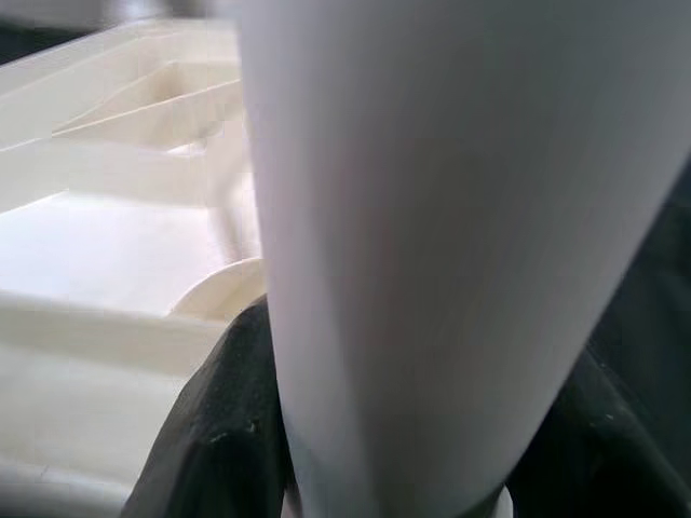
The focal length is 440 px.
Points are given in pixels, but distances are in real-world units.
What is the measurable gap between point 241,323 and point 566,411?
0.048 m

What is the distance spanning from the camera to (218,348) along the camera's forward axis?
0.217 feet

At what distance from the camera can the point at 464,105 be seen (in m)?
0.047

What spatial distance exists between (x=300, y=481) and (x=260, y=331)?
2.3 centimetres

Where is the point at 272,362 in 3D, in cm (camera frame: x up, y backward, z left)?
(-1.6, -6.3, 1.0)

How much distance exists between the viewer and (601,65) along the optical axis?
44 millimetres

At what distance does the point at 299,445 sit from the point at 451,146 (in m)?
0.045

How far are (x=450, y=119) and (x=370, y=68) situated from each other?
0.010 meters

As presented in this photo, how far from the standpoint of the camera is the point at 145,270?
0.188m

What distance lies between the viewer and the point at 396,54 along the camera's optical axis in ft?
0.152

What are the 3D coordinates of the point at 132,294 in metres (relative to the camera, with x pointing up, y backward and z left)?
(-0.016, -0.172, 0.084)

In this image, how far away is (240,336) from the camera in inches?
2.57

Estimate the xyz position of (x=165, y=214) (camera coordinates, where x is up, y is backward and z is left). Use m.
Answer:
(0.020, -0.222, 0.091)

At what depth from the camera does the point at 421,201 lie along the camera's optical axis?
52mm

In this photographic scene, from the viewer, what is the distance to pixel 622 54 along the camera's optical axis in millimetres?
44

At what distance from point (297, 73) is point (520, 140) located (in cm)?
2.6

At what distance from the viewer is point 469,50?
0.045m

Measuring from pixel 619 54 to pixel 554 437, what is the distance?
0.047 m
